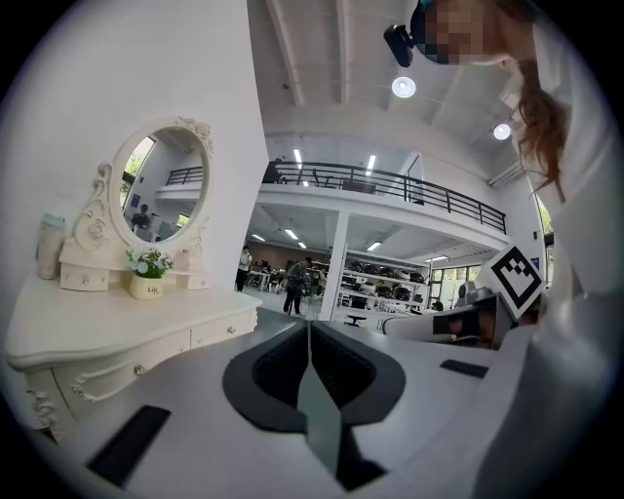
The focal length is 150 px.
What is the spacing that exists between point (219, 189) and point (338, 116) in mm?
4288

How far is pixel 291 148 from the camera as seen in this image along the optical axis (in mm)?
4344

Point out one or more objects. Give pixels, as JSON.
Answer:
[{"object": "table", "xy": [117, 326]}]

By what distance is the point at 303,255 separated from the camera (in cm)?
556.1

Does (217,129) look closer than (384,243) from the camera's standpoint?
Yes

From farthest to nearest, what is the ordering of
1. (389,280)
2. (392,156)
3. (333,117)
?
1. (392,156)
2. (333,117)
3. (389,280)

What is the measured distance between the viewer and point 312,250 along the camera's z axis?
5.595m

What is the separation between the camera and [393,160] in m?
4.015

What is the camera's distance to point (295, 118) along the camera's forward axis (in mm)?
3445

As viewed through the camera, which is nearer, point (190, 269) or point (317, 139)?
point (190, 269)

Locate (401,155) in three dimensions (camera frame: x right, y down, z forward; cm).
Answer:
(289.2, -301.1, 376.4)

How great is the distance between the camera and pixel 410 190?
10.010 feet

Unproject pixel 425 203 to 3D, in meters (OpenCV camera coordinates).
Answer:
(2.823, -1.148, 2.972)

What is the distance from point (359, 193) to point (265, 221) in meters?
3.044

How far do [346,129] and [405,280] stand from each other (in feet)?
14.102

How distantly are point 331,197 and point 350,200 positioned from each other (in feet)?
1.368

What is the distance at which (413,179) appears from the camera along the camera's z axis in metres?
3.062

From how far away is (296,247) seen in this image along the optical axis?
18.456ft
